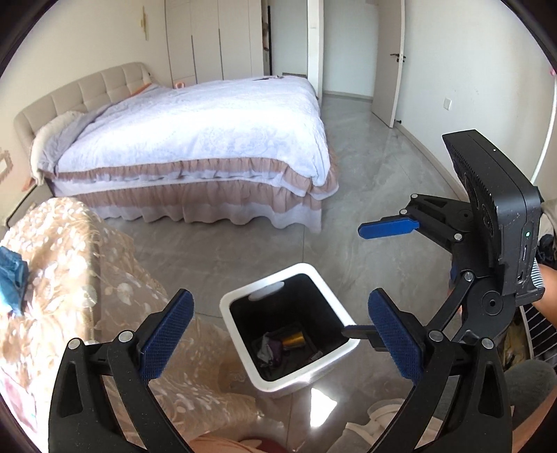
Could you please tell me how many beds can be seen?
Just one.

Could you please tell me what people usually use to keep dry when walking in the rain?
An umbrella or a raincoat.

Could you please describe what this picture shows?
It shows a bedroom with a neatly made bed, a white-rimmed bin with a dark inside on the grey floor, a patterned cloth on the left, and black gripper parts with blue tips in the foreground.

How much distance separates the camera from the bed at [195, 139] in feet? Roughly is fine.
Around 2 feet.

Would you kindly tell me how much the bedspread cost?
Sorry, I can't tell from the photo.

